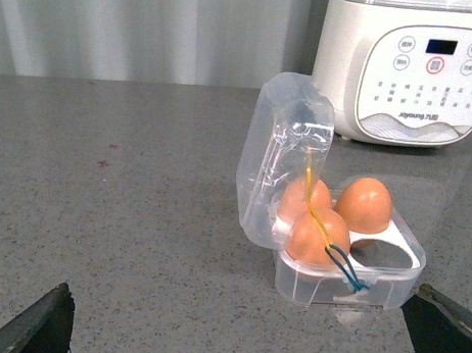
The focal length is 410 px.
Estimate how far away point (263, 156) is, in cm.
22.8
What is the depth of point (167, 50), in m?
0.703
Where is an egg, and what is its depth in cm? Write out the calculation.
Position in the image: (363, 204)
Opposite edges: (350, 185), (384, 230)
Size in pixels = sqrt((384 - 350)**2 + (230 - 185)**2) = 56 px
Real size ~ 4.1 cm
Depth = focal length * real size / size in pixels = 410 * 4.1 / 56 = 30.0 cm
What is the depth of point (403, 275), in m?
0.259
